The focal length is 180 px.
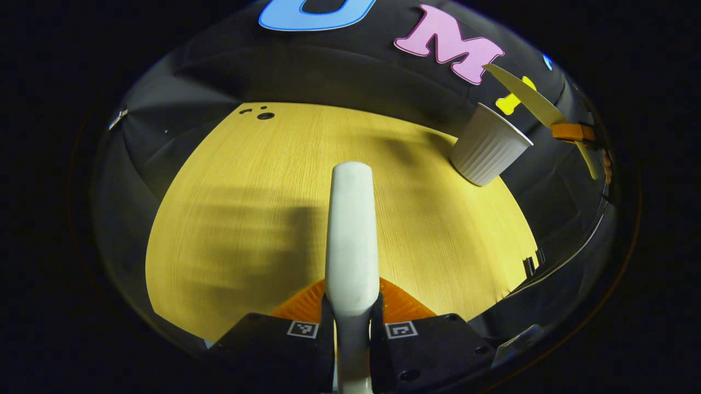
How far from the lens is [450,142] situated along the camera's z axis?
0.637m

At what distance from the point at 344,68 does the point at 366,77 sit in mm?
77

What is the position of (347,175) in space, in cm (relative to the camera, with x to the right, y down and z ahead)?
(-0.2, -2.4, 14.6)

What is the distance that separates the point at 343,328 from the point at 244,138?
473mm

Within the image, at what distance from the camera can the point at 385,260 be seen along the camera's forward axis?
0.851 ft

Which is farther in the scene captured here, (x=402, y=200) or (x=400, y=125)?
(x=400, y=125)

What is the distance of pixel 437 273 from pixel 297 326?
0.906ft

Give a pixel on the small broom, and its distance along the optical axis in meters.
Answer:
(351,229), 0.121 meters

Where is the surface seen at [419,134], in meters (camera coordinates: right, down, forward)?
(0.264, -0.287, 0.586)

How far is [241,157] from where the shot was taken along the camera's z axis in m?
0.321

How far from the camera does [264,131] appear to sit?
0.396 metres

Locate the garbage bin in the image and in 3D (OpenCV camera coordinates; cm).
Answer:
(487, 146), at (38.4, -17.2, 35.8)

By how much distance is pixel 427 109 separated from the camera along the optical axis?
52.6 centimetres

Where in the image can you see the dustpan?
(526,98)

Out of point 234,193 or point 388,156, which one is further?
point 388,156

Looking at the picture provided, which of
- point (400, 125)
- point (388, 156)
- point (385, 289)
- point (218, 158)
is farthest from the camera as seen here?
point (400, 125)

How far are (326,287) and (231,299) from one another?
7.16 inches

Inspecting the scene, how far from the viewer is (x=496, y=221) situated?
388 millimetres

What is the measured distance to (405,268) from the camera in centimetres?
25.5

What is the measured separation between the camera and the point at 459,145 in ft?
1.535
